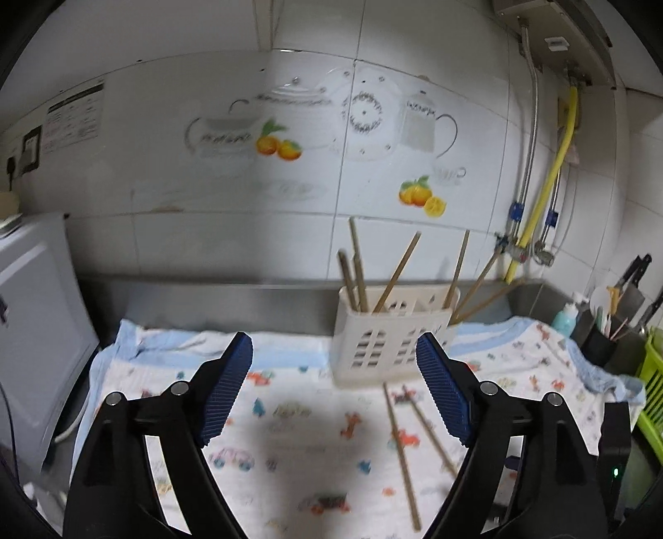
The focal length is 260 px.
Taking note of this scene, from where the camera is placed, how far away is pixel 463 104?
1.116 ft

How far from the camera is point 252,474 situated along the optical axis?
0.674ft

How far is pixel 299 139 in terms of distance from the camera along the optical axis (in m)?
0.323

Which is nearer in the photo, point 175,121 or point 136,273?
point 175,121

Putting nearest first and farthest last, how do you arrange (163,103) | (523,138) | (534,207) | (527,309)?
(163,103) → (523,138) → (534,207) → (527,309)

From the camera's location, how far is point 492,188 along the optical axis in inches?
16.64

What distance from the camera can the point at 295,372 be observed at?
368 millimetres

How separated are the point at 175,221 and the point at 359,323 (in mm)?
305

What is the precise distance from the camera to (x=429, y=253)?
45.2 cm

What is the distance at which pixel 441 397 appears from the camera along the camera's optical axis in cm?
8.3

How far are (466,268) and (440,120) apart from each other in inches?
11.92

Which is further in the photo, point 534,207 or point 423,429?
point 534,207

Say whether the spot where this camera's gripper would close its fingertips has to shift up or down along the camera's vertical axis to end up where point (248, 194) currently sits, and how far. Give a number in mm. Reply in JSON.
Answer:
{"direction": "up", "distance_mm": 141}

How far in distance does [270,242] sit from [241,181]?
0.335 feet

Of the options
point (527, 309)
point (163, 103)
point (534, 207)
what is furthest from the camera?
point (527, 309)

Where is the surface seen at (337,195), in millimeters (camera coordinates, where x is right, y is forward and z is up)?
(5, 371, 110)

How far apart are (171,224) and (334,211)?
0.836 ft

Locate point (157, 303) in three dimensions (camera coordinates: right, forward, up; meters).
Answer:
(-0.291, 0.345, -0.058)

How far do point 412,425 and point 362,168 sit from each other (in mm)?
379

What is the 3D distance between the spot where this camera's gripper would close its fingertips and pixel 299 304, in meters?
0.276

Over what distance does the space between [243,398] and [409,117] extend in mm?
484

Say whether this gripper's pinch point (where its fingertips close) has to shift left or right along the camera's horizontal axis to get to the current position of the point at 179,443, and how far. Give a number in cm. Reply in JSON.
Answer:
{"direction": "left", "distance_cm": 4.2}

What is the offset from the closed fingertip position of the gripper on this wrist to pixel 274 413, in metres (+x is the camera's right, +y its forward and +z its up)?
(-0.079, 0.162, -0.158)

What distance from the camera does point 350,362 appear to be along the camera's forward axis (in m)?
0.330

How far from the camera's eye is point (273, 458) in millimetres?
232

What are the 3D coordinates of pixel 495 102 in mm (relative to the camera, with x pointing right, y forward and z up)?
(316, 345, 325)

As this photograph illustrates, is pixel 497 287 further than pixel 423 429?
Yes
